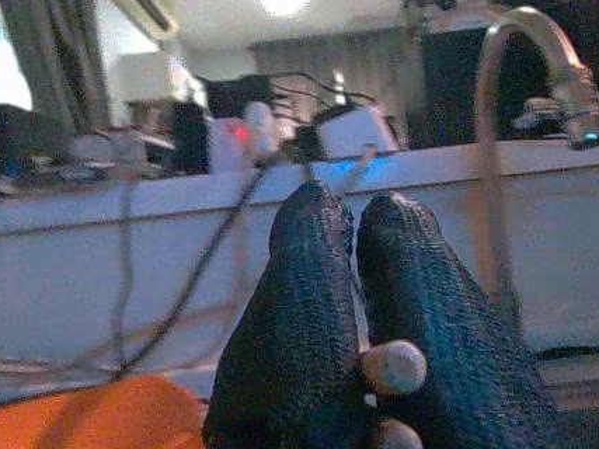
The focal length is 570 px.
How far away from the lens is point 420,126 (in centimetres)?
72.7

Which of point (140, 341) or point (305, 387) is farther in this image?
point (140, 341)

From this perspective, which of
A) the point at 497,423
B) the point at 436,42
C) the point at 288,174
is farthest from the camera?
the point at 436,42

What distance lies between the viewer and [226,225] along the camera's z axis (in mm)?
576

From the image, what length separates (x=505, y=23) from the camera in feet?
1.43

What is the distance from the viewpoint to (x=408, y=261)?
2.97 inches

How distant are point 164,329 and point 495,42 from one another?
396 mm

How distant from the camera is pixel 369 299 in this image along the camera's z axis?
7.6 cm

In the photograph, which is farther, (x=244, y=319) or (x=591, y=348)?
(x=591, y=348)

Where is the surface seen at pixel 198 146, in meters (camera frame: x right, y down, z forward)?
(-0.117, -0.090, 0.647)

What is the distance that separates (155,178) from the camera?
0.58 metres

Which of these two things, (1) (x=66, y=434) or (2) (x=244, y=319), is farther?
(1) (x=66, y=434)

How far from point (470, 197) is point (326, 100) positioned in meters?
0.19

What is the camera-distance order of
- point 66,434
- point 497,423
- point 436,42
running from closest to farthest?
point 497,423 → point 66,434 → point 436,42

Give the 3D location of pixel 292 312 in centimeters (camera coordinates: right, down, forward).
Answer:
(-0.1, 1.0, 6.8)

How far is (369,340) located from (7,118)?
67.3cm

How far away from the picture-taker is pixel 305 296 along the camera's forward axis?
6.9 centimetres

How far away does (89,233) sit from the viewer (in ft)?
1.93

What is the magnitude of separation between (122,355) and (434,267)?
554mm

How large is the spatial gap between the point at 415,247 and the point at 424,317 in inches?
0.49

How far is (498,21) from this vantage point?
0.45m

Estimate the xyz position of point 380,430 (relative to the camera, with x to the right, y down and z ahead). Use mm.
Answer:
(9, 23, 64)

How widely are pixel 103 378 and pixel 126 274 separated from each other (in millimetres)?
105
